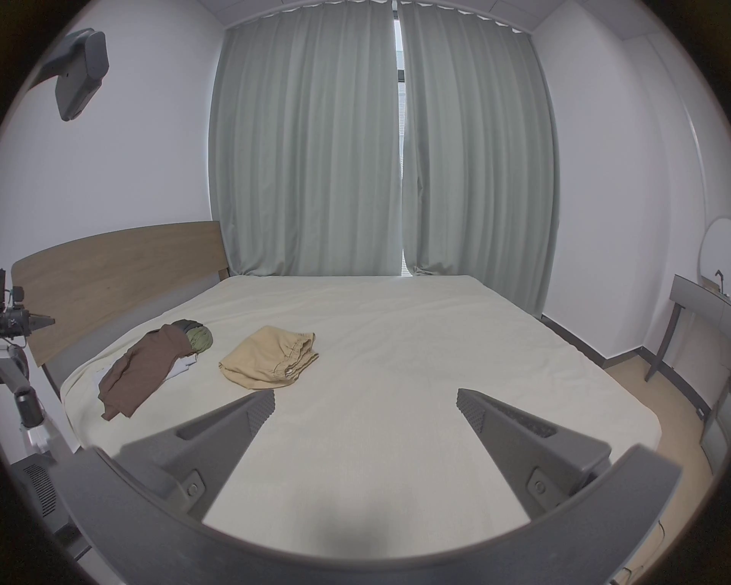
Tell me how far into the scene pixel x=385, y=194 sits, measured from the camera. Use cm. Return JSON. Answer: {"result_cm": 128}
Estimate the distance between the camera and pixel x=492, y=206. Use cm. Return JSON. Answer: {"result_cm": 124}
How far away from the viewer does pixel x=342, y=162 sit in cm? Return JSON. Answer: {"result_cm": 121}
Quick one: depth of pixel x=445, y=199 in cm? Return JSON. Answer: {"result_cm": 124}
I want to know how far pixel x=201, y=399 is from the camera. Use cm. Return JSON. Answer: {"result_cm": 37}
Report the depth value at pixel x=235, y=280. Use cm. Return JSON. Answer: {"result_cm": 135}
